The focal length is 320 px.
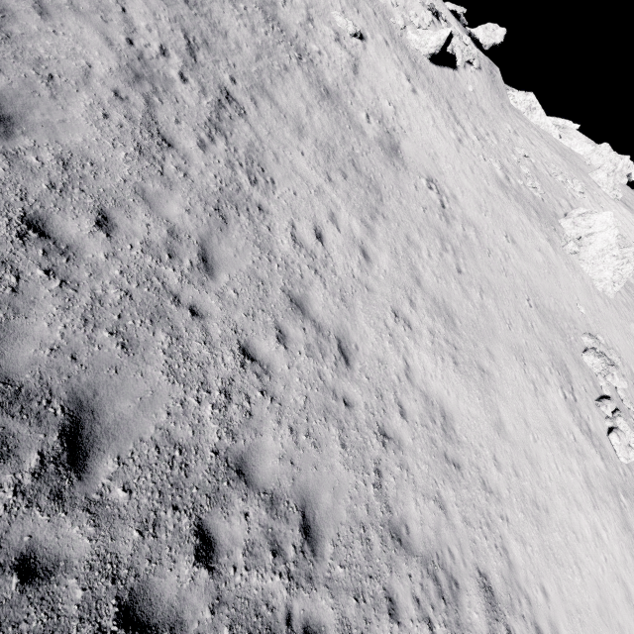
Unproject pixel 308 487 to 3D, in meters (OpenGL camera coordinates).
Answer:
(-0.16, -3.33, -6.18)

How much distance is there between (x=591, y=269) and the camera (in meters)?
21.2

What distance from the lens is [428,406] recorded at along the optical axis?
31.5 ft

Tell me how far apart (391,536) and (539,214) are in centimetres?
2454

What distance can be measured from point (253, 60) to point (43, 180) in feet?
35.3

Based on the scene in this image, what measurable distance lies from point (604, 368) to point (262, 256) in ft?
60.1

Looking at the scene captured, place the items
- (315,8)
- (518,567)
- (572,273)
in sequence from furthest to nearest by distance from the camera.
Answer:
(572,273) → (315,8) → (518,567)

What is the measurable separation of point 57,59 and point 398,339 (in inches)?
430

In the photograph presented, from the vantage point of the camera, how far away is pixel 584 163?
38.9 metres

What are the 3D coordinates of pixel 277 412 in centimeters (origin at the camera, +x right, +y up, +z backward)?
(-80, -196, -649)

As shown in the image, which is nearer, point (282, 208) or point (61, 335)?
point (61, 335)

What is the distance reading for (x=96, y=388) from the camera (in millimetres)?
4711

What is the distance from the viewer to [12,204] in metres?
5.07

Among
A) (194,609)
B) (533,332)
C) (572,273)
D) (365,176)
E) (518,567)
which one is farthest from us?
(572,273)

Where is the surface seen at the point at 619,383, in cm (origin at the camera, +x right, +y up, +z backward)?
(1503, -332, -1574)

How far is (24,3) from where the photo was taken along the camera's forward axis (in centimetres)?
699

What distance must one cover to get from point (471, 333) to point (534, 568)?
7395 mm

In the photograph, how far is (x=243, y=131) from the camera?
33.3 feet

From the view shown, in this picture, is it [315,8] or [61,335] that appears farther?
[315,8]

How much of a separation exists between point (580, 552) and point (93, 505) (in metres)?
14.0

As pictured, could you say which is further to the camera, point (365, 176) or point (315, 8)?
point (315, 8)

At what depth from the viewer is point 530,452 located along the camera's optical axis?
36.9ft

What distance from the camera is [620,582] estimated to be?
10570mm
